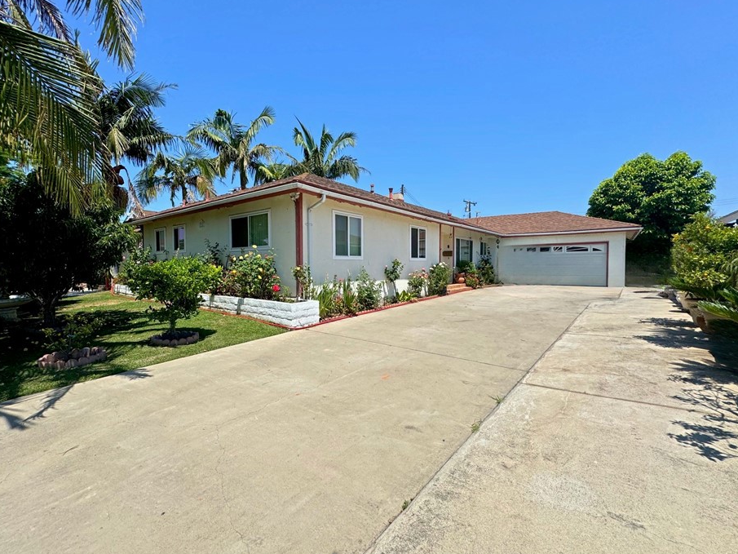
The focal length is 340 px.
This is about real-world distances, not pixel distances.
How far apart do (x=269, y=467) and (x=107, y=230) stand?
602cm

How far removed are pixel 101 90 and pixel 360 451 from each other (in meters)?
6.25

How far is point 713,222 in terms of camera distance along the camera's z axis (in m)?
9.07

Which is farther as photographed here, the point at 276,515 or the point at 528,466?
the point at 528,466

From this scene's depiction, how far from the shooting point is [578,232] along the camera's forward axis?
746 inches

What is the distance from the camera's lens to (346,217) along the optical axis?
10.9 m

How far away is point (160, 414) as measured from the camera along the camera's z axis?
351 centimetres

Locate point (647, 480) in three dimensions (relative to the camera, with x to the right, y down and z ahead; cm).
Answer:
(196, 144, 251)

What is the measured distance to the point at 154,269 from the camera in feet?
20.2

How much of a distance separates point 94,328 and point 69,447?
3.46m

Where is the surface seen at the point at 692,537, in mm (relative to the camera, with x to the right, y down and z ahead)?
(1794, 1447, 1980)

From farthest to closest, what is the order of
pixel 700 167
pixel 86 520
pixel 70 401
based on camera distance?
pixel 700 167, pixel 70 401, pixel 86 520

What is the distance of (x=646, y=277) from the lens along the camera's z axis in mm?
21982

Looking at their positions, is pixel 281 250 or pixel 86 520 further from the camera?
pixel 281 250

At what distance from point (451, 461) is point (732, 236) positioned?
303 inches

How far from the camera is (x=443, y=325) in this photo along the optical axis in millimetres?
8406

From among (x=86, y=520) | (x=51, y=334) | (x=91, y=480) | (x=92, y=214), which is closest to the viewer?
(x=86, y=520)

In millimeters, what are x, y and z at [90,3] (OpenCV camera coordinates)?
(-3891, -3803, 4590)

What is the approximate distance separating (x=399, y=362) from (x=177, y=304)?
446 centimetres

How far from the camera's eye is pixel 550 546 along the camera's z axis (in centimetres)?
191

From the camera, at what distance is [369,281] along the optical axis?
36.5 ft

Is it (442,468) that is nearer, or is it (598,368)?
(442,468)

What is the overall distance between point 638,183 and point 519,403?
25358mm
